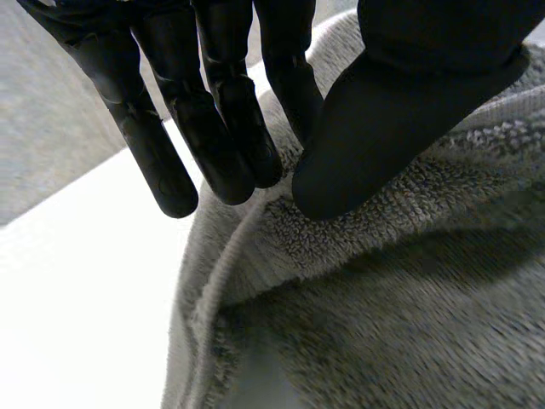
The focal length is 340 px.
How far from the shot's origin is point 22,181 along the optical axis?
52.7cm

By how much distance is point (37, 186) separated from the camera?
541 mm

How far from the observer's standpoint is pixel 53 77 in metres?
0.526

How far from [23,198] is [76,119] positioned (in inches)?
5.99

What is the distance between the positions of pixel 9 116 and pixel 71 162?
0.104 meters

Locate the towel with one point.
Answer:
(383, 298)

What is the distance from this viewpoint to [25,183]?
531 millimetres

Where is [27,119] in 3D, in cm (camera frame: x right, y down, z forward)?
(-38.3, -13.7, 51.6)

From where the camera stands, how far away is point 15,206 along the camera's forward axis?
0.528 m

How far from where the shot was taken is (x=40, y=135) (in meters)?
0.531

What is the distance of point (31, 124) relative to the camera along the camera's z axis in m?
0.521

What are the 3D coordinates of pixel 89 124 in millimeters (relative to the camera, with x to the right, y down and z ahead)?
(-316, -142, 572)

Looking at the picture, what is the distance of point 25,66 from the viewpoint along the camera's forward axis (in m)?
0.502
